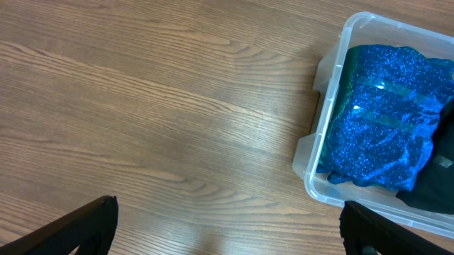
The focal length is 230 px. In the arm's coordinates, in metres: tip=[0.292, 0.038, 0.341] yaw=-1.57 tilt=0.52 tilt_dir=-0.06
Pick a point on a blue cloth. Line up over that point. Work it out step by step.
Blue cloth: at (396, 84)
Where the gripper would land: (220, 157)
Gap right in the picture: about 0.246 m
Gap up in the picture: about 0.113 m
Picture right, in the arm's axes = (cos(yaw), sin(yaw)) = (cos(-1.57), sin(-1.57)) = (0.001, -1.000)
Picture up, in the arm's axes = (-sin(yaw), cos(yaw)) = (1.000, 0.001)
Move = gap right * picture right + gap up * picture up = 0.246 * (0.001, -1.000) + 0.113 * (1.000, 0.001) = (0.113, -0.246) m
Goal = tip + move = (0.292, 0.038) + (0.113, -0.246) = (0.405, -0.208) m
Length of the move = sqrt(0.113^2 + (-0.246)^2) = 0.271 m
Lined up before moving (within 0.02 m)? 0.271 >= 0.02, so no
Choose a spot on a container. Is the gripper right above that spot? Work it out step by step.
Container: at (369, 28)
Where the gripper would land: (220, 157)
Gap right in the picture: about 0.217 m
Gap up in the picture: about 0.199 m
Picture right, in the arm's axes = (cos(yaw), sin(yaw)) = (cos(-1.57), sin(-1.57)) = (0.001, -1.000)
Picture up, in the arm's axes = (-sin(yaw), cos(yaw)) = (1.000, 0.001)
Move = gap right * picture right + gap up * picture up = 0.217 * (0.001, -1.000) + 0.199 * (1.000, 0.001) = (0.199, -0.217) m
Goal = tip + move = (0.292, 0.038) + (0.199, -0.217) = (0.491, -0.179) m
Length of the move = sqrt(0.199^2 + (-0.217)^2) = 0.294 m
Lined up (within 0.02 m)? 0.294 >= 0.02, so no
